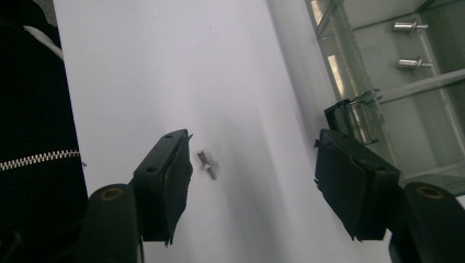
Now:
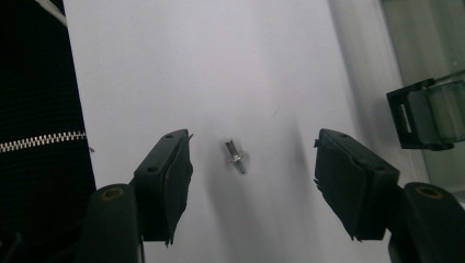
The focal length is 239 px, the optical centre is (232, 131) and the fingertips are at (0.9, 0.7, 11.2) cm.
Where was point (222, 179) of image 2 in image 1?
[196, 184]
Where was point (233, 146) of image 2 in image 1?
[204, 156]
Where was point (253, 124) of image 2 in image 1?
[221, 137]
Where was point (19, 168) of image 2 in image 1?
[17, 184]
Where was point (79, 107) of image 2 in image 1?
[72, 127]
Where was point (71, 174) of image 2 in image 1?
[65, 188]
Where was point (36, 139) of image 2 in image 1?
[33, 158]
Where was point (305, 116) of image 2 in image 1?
[264, 130]
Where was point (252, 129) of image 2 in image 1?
[220, 142]
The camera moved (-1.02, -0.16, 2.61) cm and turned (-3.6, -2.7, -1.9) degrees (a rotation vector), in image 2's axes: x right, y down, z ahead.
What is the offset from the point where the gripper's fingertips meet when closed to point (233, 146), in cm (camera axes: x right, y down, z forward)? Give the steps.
Same point in image 1: (204, 156)
Lens distortion: small
With the camera's turn undone = (204, 156) rotated by (3.6, 2.7, 1.9) degrees = (215, 140)
Disparity in x = 215 - 233 = -18 px
Pixels from centre = 215 - 232 = -17 px
Depth = (focal length * move right - pixels from centre * move ahead) / disparity = (239 * (-1.02) - (-17) * 2.61) / (-18) = (-243.78 - (-44.37)) / (-18) = -199.41 / (-18) = 11.1 cm
Right of the camera = (x - centre x) * depth / focal length = (233 - 232) * 11.1 / 239 = 0.0 cm
Down from the camera = (y - centre y) * depth / focal length = (146 - 131) * 11.1 / 239 = 0.7 cm
From the fingertips = (right, down, depth) - fingertips = (0.0, 0.7, 11.1) - (0.9, 0.7, 11.2) = (-0.9, 0.0, -0.1) cm
Is that point where the fingertips would close? yes
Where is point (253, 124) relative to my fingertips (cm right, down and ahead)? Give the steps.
Same point in image 1: (221, 137)
Lens distortion: small
With the camera's turn undone = (221, 137) rotated by (3.6, 2.7, 1.9) degrees = (232, 122)
Disparity in x = 232 - 253 = -21 px
Pixels from centre = 232 - 232 = 0 px
Depth = (focal length * move right - pixels from centre * move ahead) / disparity = (239 * (-1.02) - 0 * 2.61) / (-21) = (-243.78 - 0) / (-21) = -243.78 / (-21) = 11.6 cm
Right of the camera = (x - centre x) * depth / focal length = (253 - 232) * 11.6 / 239 = 1.0 cm
Down from the camera = (y - centre y) * depth / focal length = (124 - 131) * 11.6 / 239 = -0.3 cm
From the fingertips = (right, down, depth) - fingertips = (1.0, -0.3, 11.6) - (0.9, 0.7, 11.2) = (0.1, -1.0, 0.4) cm
Is that point where the fingertips would close? maybe
